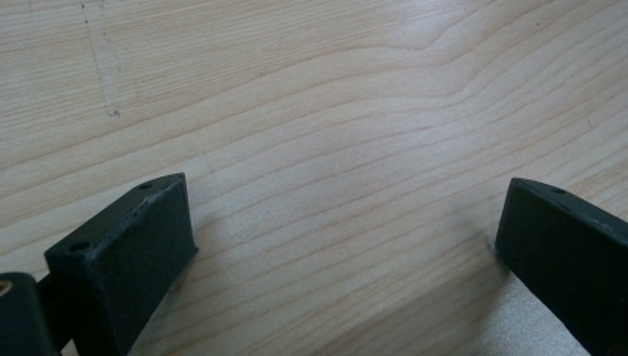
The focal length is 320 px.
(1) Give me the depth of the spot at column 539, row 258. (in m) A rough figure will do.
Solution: Roughly 0.08 meters.
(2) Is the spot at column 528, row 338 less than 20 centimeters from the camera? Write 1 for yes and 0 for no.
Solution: 1
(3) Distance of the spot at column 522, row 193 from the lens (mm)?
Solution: 80 millimeters, roughly.
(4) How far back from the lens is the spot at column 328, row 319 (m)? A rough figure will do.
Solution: The depth is 0.09 meters.
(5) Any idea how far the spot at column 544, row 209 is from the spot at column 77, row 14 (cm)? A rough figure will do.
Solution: Roughly 19 centimeters.
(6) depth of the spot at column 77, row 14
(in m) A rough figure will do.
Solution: That's 0.14 meters.
